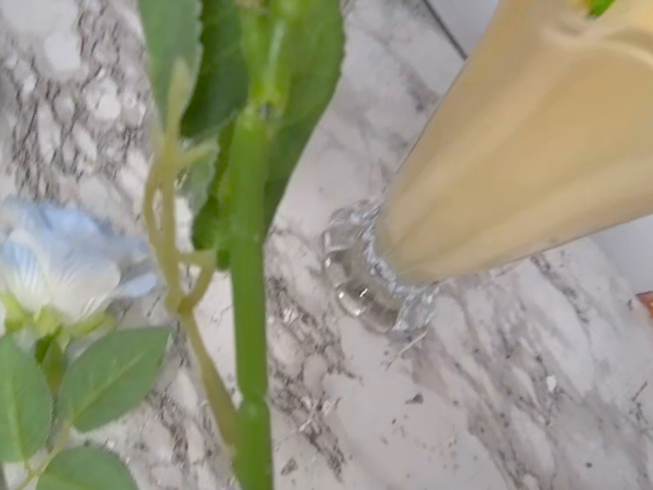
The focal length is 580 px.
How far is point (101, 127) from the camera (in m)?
0.364
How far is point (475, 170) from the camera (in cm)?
25.7
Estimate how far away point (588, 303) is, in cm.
46.5
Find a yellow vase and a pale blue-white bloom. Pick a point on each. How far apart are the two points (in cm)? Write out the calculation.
Yellow vase: pixel (580, 133), depth ~ 20.8 cm
Pale blue-white bloom: pixel (70, 266), depth ~ 24.3 cm
Gap across the image ~ 20.1 cm
Depth gap = 24.3 - 20.8 = 3.5 cm
Straight-line distance = sqrt(gap across the image**2 + depth gap**2) = sqrt(20.1**2 + 3.5**2) = 20.4 cm
